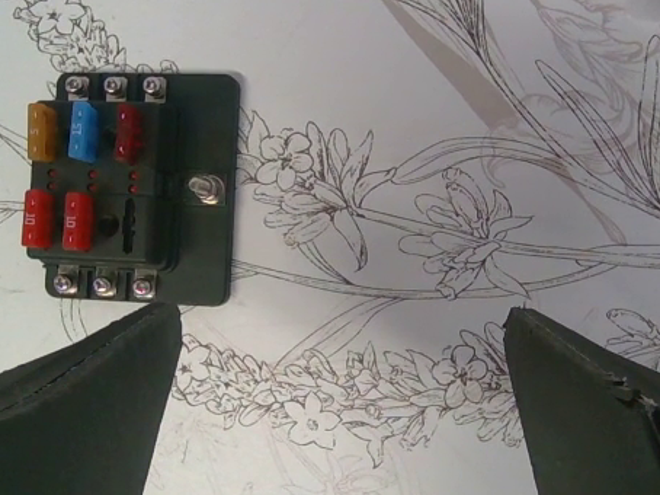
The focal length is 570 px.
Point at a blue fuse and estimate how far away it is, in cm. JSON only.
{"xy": [86, 131], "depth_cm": 19.0}
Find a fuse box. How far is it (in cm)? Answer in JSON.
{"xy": [128, 204], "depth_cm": 19.6}
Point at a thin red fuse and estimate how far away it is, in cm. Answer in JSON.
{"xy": [79, 204], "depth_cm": 18.7}
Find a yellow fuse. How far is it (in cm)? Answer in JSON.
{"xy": [44, 123], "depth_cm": 19.1}
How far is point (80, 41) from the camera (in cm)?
22.0
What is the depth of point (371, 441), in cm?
20.7
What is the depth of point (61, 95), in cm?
21.5
